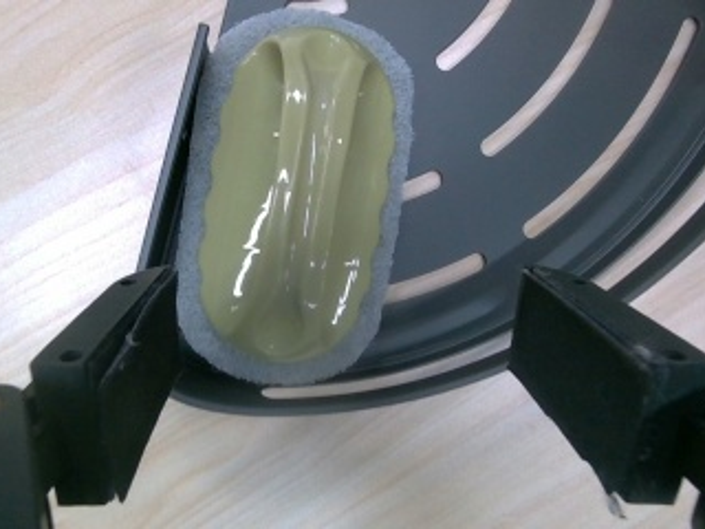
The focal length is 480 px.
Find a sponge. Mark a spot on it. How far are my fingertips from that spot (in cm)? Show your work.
Where the fingertips would meet: pixel (340, 296), depth ≈ 11.4 cm
Sponge: pixel (300, 139), depth ≈ 15.4 cm
Ahead = object depth - fingertip depth = 15.4 - 11.4 = 4.0 cm
Right of the fingertips ≈ -0.9 cm
Down from the fingertips ≈ -4.8 cm
Straight-line distance = √(ahead² + right² + down²) = √(4.0² + (-0.9)² + (-4.8)²) = 6.3 cm
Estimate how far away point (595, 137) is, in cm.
20.7
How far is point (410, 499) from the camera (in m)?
0.215
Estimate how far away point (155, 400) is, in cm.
8.6
